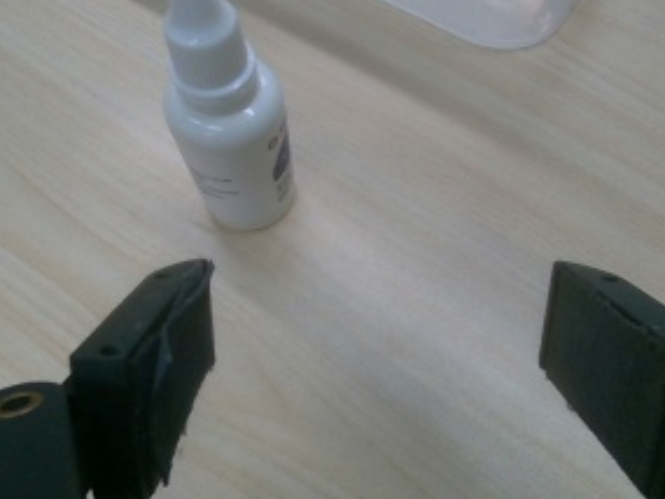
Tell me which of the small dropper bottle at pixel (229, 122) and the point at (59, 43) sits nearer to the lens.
The small dropper bottle at pixel (229, 122) is closest.
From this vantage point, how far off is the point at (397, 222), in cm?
Its depth is about 17.2 cm.
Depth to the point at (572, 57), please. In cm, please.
Close to 19.9 cm.
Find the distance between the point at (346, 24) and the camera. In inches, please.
It's about 8.1 in away.
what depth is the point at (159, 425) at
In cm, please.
About 7.2 cm.
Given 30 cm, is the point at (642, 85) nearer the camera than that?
yes
